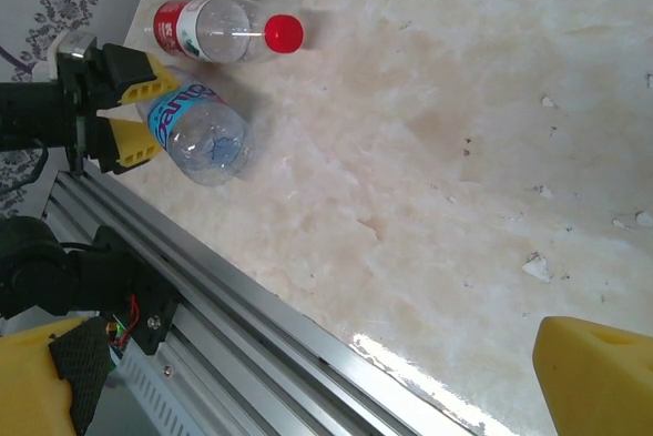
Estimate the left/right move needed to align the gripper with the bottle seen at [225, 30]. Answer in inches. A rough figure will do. Left: 3 inches.
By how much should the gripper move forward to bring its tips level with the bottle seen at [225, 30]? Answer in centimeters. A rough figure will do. Roughly 36 centimeters.
